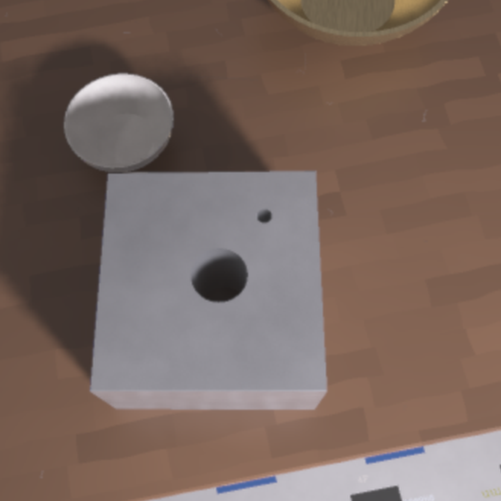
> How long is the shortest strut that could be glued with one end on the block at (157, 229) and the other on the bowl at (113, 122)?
3 cm.
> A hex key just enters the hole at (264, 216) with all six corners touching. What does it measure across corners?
1 cm.
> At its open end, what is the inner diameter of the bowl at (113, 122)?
8 cm.
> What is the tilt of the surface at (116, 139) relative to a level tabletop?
0°.
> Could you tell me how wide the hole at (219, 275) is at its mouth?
4 cm.
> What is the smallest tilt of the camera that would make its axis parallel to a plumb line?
21°.
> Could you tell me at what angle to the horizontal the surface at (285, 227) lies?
0°.
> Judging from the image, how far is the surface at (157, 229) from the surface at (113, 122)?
16 cm.
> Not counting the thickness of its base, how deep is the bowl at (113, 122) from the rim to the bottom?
3 cm.
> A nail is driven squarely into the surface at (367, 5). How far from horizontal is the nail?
90°.
